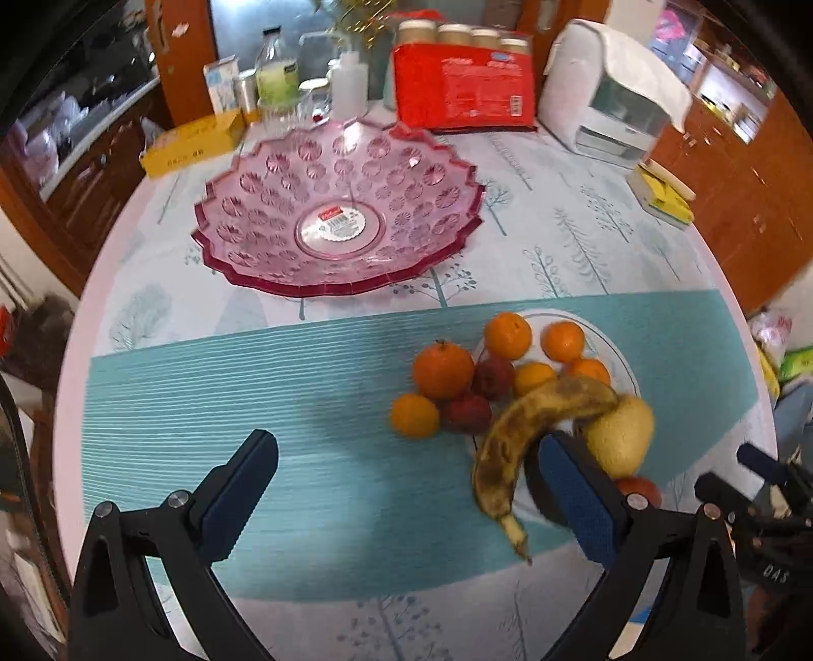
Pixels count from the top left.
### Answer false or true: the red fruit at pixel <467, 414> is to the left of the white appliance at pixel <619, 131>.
true

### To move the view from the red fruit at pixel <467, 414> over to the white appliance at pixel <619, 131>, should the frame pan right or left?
right

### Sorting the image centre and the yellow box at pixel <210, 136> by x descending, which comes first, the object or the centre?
the centre

